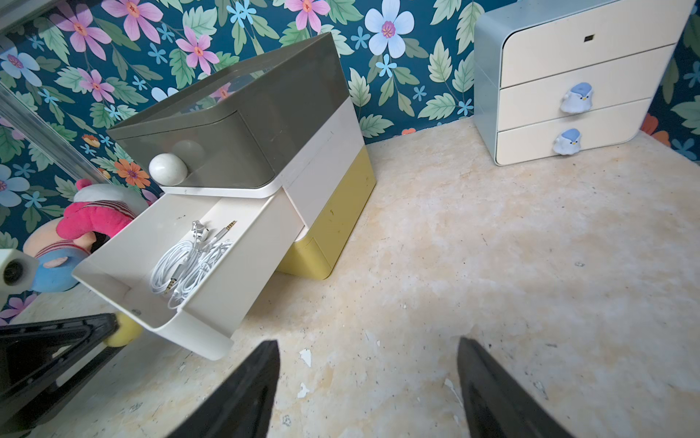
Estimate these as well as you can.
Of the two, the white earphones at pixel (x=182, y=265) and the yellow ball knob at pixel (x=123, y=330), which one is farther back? the white earphones
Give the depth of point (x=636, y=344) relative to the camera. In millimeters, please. 189 mm
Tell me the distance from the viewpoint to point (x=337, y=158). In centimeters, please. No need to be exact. 32 cm
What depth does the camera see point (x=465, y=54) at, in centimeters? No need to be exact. 47 cm
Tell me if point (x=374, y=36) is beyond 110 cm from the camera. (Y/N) N
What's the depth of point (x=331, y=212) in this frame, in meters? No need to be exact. 0.32 m
